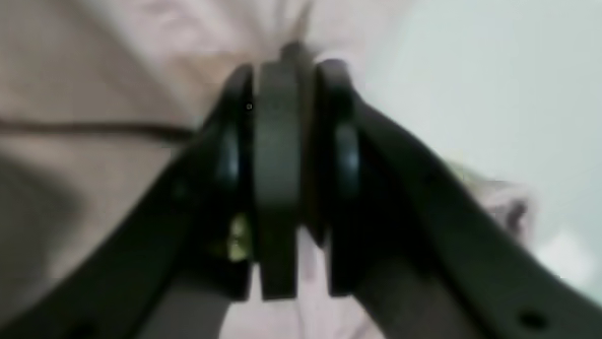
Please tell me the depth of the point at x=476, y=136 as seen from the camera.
21.3 centimeters, roughly.
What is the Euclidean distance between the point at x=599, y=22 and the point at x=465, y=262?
~16.3 centimeters
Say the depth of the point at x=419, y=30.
Depth: 21.1 centimeters.
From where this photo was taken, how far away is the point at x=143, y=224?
Depth: 7.8 centimeters.
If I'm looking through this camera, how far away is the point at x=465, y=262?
Approximately 6.8 centimeters.
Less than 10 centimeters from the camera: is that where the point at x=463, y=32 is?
No.
